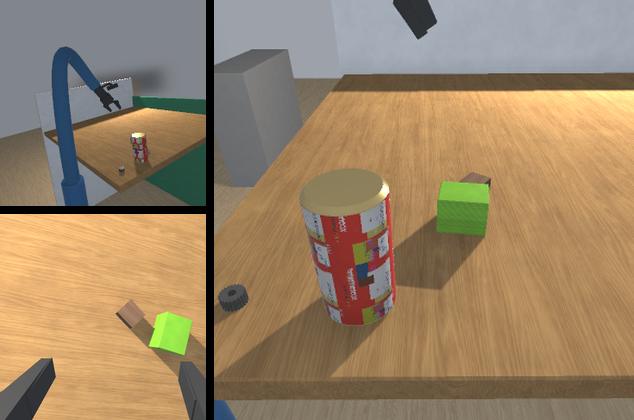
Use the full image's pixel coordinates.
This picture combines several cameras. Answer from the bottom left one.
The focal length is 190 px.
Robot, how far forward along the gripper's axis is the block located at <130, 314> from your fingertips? 184 mm.
